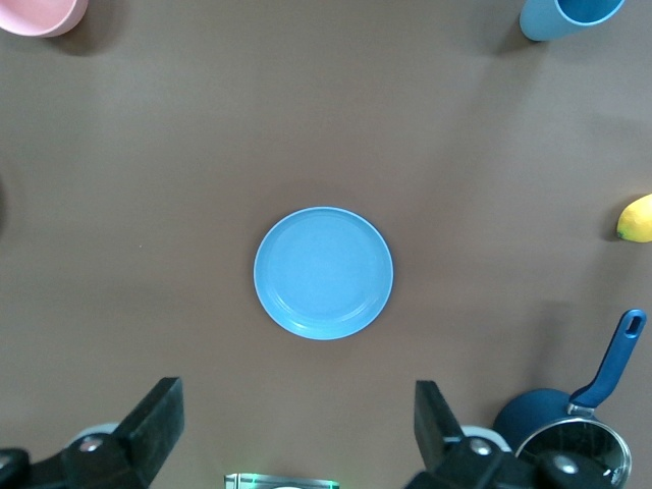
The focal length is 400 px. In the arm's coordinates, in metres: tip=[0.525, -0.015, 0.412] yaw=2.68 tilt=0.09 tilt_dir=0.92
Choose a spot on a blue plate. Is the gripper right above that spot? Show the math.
Blue plate: at (323, 274)
Going straight down, the gripper lands at: (322, 230)
Offset right in the image ≈ 0.000 m
Offset up in the image ≈ -0.066 m
Image right, in the arm's axes = (cos(yaw), sin(yaw)) = (cos(2.68), sin(2.68)) = (-0.895, 0.445)
Image up, in the arm's axes = (-sin(yaw), cos(yaw)) = (-0.445, -0.895)
Move = offset right · image right + offset up · image up = 0.000 · (-0.895, 0.445) + (-0.066) · (-0.445, -0.895) = (0.029, 0.059) m
Target = tip + move = (0.525, -0.015) + (0.029, 0.059) = (0.554, 0.044) m
Length of the move = √(0.029² + 0.059²) = 0.066 m
Lined up (within 0.02 m)? 0.066 ≥ 0.02, so no
